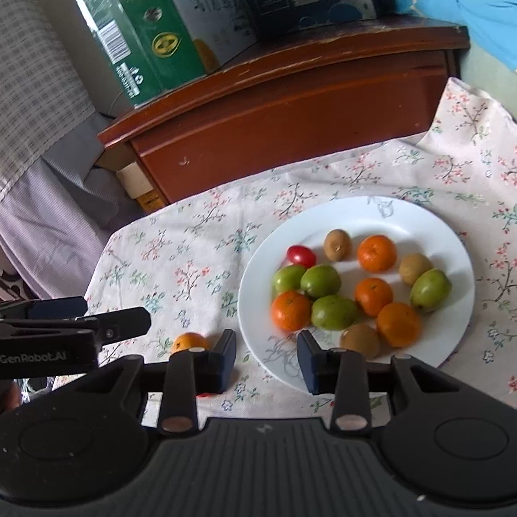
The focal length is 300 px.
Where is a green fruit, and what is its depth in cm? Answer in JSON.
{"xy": [332, 313], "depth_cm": 21.0}
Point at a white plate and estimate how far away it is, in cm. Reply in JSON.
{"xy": [412, 227], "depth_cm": 25.0}
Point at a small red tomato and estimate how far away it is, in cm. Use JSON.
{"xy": [302, 255], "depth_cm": 26.2}
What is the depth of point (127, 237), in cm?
43.8
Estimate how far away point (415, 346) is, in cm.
18.3
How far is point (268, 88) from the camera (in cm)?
29.6
